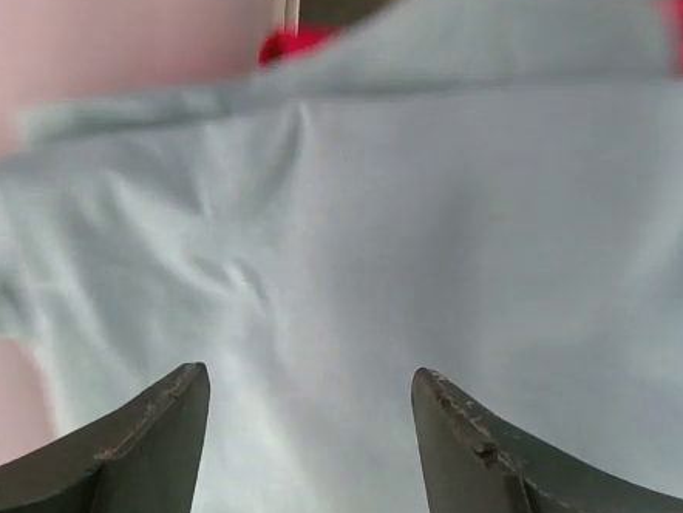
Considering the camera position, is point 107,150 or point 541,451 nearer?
point 541,451

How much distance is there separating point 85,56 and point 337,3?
11.8 cm

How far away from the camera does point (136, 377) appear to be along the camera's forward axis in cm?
19.8

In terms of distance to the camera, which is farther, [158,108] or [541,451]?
[158,108]

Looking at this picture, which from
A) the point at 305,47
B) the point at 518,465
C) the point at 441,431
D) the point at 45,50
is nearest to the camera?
the point at 518,465

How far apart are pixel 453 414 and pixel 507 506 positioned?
3.3cm

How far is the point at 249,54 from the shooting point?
0.359m

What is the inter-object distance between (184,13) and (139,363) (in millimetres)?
198

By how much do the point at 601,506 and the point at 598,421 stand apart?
0.104m

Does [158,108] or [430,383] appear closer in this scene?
[430,383]

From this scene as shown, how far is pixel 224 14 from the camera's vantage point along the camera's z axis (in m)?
0.338

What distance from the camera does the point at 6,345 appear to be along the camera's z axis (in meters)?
0.246

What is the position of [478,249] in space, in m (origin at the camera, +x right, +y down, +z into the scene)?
(0.038, -0.002, 0.170)

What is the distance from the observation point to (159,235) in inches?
7.56

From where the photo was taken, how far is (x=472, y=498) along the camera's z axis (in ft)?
0.314

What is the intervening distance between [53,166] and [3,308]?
0.053m

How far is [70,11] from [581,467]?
0.263 m

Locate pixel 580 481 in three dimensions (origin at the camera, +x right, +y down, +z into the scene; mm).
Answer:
(31, 30, 78)

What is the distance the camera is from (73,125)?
204mm

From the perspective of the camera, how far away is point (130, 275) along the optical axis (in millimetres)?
198

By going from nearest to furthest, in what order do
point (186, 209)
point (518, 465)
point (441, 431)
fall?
point (518, 465)
point (441, 431)
point (186, 209)

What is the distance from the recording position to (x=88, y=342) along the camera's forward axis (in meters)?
0.201

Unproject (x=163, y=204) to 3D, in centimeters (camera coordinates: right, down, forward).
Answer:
(-5.6, -1.6, 19.0)
